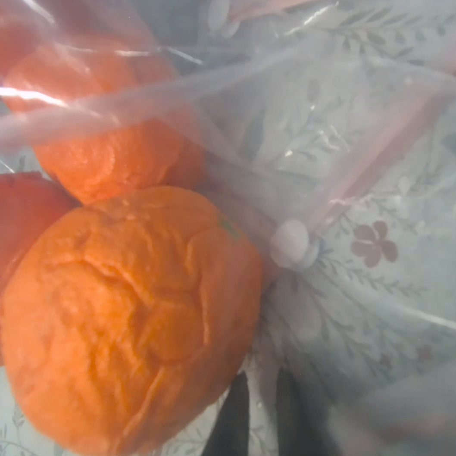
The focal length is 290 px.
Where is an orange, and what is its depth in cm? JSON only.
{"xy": [128, 310], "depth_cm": 6.6}
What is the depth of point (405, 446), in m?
0.077
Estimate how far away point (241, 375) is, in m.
0.090
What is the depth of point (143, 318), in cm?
6.7
